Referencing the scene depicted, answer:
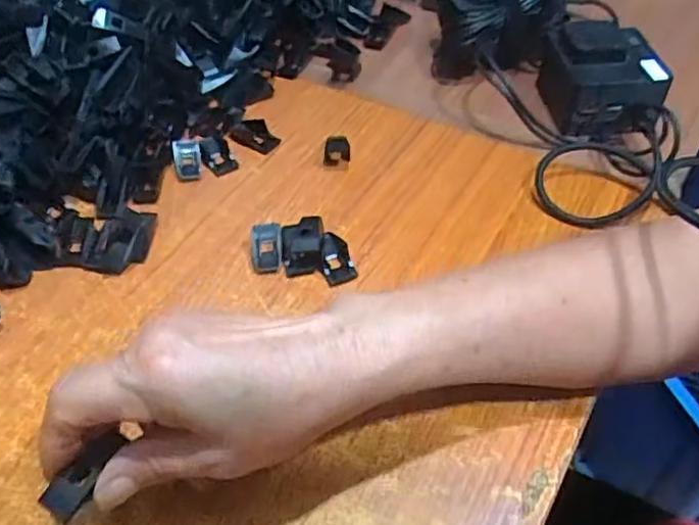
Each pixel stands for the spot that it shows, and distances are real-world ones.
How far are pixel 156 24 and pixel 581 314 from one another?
42.2 centimetres

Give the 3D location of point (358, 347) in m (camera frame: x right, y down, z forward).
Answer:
(0.004, 0.036, 0.272)

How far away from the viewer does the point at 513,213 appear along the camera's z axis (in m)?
0.43

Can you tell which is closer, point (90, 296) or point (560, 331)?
point (560, 331)

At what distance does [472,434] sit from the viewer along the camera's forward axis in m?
0.33

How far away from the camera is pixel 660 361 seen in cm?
31.5

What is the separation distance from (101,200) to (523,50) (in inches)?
13.33

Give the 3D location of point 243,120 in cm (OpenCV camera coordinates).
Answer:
(-8.4, -11.3, 51.3)

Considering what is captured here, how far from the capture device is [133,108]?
1.540 feet

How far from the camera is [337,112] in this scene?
0.52m

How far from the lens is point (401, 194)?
44.8 cm

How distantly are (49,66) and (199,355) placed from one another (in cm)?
37.3

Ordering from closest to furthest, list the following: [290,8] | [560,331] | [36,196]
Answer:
[560,331] → [36,196] → [290,8]

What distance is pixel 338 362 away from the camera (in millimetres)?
266

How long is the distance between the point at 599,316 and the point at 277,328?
0.15 metres

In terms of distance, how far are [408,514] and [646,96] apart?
336 millimetres

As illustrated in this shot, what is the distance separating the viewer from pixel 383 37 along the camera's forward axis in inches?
22.98

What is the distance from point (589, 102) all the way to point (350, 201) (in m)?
0.19

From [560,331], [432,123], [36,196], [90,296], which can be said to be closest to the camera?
[560,331]

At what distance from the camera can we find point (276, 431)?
0.26 meters

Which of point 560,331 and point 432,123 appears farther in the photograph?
point 432,123

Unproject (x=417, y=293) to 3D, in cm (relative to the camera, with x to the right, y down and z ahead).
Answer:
(3.1, 1.4, 29.7)

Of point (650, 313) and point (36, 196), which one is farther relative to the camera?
point (36, 196)
